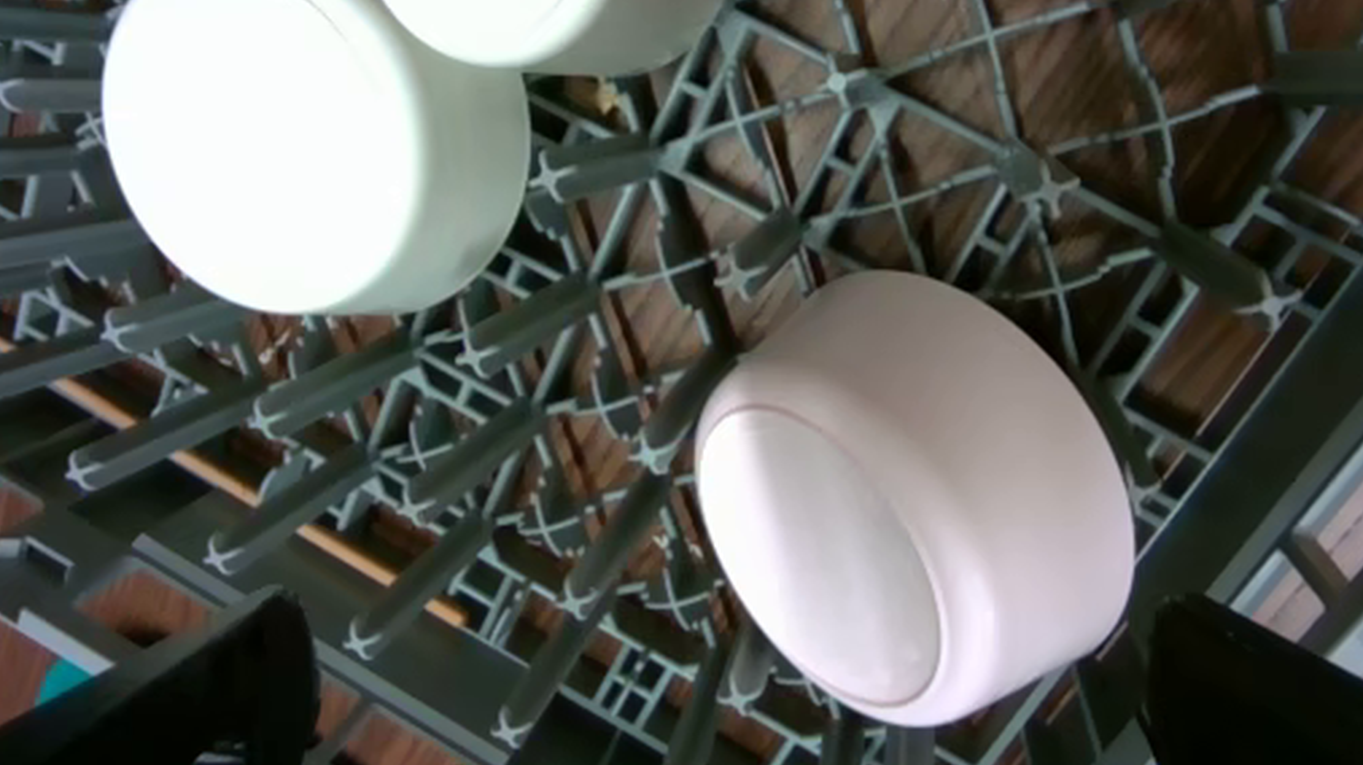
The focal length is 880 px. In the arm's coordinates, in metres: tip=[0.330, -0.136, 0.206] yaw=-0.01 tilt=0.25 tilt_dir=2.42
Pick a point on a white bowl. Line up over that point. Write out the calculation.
White bowl: at (917, 507)
Going straight down, the gripper lands at: (830, 328)
Offset right in the picture ≈ 0.022 m
Offset up in the picture ≈ -0.028 m
Picture right, in the arm's axes = (cos(yaw), sin(yaw)) = (cos(-0.01), sin(-0.01)) = (1.000, -0.010)
Picture up, in the arm's axes = (-sin(yaw), cos(yaw)) = (0.010, 1.000)
Move = offset right * picture right + offset up * picture up = 0.022 * (1.000, -0.010) + (-0.028) * (0.010, 1.000) = (0.022, -0.028) m
Target = tip + move = (0.330, -0.136) + (0.022, -0.028) = (0.352, -0.164) m
Length of the move = sqrt(0.022^2 + (-0.028)^2) = 0.036 m
Lined up before moving (within 0.02 m)? 0.036 >= 0.02, so no
